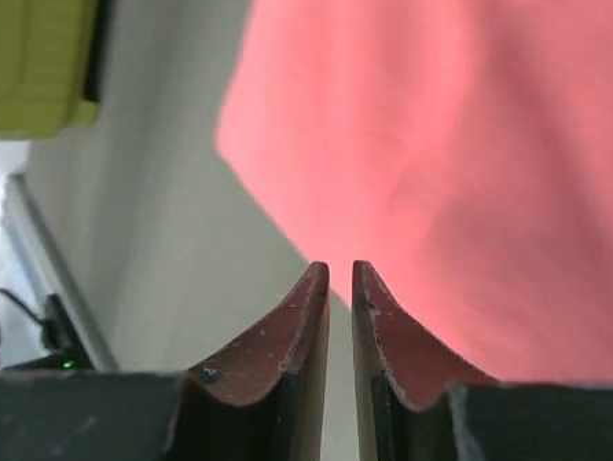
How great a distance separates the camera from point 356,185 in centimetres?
22.9

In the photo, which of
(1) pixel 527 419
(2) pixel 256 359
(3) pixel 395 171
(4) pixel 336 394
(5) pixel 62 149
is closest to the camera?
(1) pixel 527 419

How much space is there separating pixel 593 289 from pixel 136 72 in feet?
1.190

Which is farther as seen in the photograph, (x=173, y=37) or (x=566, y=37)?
(x=173, y=37)

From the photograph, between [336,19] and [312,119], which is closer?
[336,19]

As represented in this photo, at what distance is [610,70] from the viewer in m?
0.145

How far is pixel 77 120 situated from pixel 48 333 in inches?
10.18

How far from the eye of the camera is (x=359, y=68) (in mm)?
214

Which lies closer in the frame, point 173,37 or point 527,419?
point 527,419

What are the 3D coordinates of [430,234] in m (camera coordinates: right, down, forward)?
(0.047, 0.001, 0.198)

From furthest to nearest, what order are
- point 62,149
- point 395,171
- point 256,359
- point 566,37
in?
1. point 62,149
2. point 395,171
3. point 566,37
4. point 256,359

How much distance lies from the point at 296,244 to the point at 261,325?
0.167 m

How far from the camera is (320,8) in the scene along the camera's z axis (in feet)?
0.737

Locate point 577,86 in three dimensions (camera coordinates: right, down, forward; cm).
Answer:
(8.1, -4.3, 15.2)

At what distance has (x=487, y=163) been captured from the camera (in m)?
0.178

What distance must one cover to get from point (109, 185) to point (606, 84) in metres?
0.425

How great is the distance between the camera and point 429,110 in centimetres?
19.2

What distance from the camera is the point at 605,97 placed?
0.147m

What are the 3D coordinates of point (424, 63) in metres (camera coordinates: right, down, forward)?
(0.043, -0.060, 0.190)

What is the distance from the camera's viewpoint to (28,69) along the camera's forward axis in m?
0.421

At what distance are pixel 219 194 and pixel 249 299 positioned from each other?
69mm

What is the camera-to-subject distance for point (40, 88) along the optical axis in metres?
0.437

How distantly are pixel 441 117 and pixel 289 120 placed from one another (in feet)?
0.284
